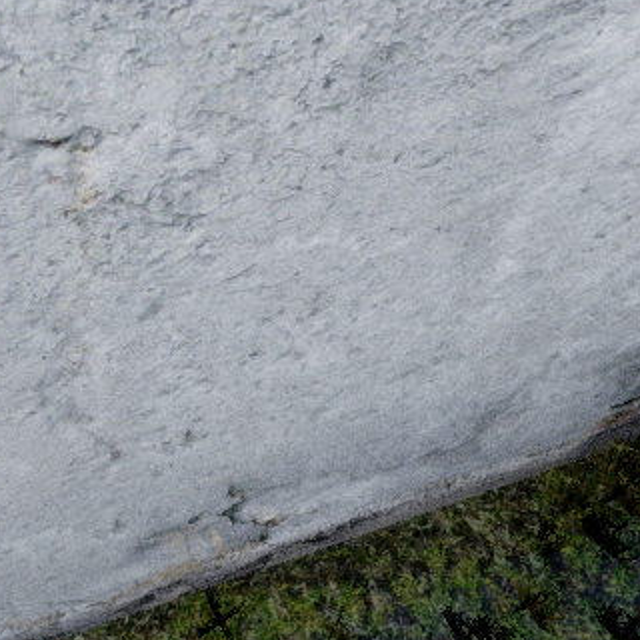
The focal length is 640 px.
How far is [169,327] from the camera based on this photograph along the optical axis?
2.44 m

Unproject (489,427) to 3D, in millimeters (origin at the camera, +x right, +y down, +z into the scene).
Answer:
(1040, 634, 4664)

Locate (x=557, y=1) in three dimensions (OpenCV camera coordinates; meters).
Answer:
(0.72, -0.99, 1.99)

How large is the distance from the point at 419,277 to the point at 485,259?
12.8 inches

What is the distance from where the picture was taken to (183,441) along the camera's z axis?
125 inches

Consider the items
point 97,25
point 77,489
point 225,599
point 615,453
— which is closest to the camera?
point 97,25

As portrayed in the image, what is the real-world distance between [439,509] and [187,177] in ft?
14.3

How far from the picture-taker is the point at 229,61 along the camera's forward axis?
1.64 metres

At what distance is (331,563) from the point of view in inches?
207

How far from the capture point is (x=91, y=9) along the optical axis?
135 centimetres

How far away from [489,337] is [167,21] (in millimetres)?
2603

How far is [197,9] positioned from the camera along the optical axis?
4.85ft

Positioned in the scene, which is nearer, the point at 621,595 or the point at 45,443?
the point at 45,443

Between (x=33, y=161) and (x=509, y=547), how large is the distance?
4.92 metres

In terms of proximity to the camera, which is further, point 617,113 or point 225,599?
point 225,599

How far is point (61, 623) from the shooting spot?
14.4 feet

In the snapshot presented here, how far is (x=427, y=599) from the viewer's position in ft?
17.2

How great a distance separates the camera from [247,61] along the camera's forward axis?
1.66m

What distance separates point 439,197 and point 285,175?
0.71 metres

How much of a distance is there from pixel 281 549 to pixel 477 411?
68.3 inches

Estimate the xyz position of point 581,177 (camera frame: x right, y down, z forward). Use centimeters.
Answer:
(104, -61, 281)

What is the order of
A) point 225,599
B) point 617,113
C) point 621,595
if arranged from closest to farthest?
1. point 617,113
2. point 225,599
3. point 621,595

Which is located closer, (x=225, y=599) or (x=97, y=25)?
(x=97, y=25)
